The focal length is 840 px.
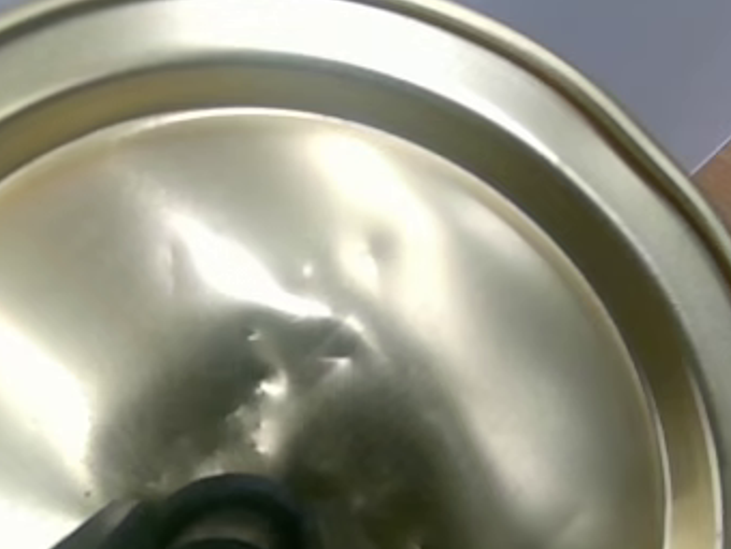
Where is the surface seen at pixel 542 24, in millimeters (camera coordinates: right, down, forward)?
(72, -102, 355)

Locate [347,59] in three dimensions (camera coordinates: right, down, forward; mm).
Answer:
(-3, -36, 142)

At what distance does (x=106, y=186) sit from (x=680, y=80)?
0.384 m

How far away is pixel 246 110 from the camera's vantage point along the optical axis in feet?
0.484

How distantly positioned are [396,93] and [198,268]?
0.148 ft

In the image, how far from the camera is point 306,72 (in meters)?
0.143

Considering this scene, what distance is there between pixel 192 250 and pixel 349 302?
0.095 feet

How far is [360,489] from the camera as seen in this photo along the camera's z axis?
0.471 feet

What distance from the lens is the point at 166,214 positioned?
0.478 ft

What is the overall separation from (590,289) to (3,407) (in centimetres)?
10.5

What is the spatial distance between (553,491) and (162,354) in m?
0.072

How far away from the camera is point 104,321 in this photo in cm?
14.4

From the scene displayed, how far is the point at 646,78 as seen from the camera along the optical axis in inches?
16.99

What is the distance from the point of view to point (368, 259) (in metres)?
0.147

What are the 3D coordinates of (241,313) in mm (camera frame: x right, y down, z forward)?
(-22, 7, 145)

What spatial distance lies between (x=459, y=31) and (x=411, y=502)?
0.264 ft

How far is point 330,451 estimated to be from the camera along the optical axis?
0.473ft

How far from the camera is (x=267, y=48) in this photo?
142mm
